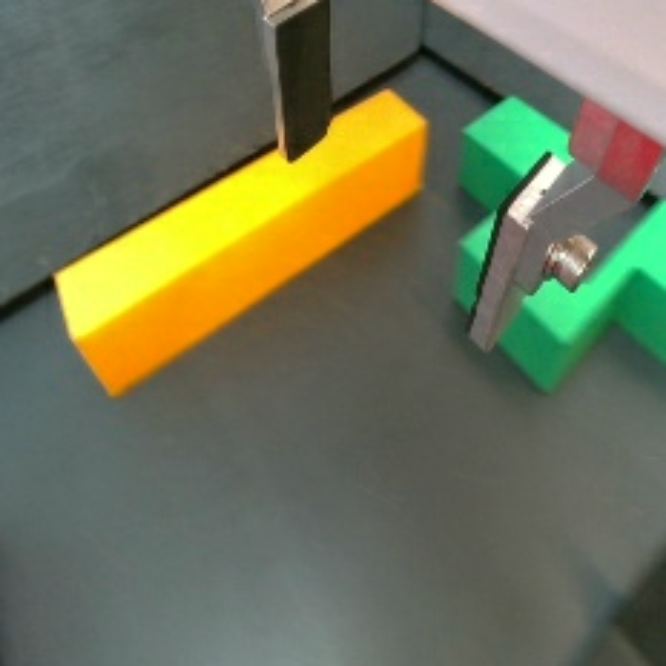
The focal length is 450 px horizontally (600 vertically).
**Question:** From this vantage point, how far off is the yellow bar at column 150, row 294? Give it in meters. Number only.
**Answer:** 0.203

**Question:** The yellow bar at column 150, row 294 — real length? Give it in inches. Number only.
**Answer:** 7.7

